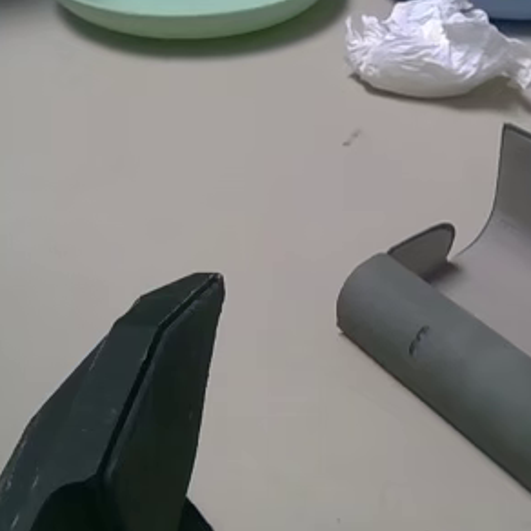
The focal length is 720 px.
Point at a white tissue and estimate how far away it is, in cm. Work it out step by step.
Pixel: (435, 50)
Edges: (348, 51), (500, 33)
Apparent size = √((500 − 348)² + (51 − 33)²) = 153 px
Actual size ≈ 7.9 cm
Depth = focal length × actual size / apparent size = 720 × 7.9 / 153 = 37.2 cm
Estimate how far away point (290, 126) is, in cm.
34.9
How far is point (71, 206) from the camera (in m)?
0.294
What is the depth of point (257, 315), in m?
0.253
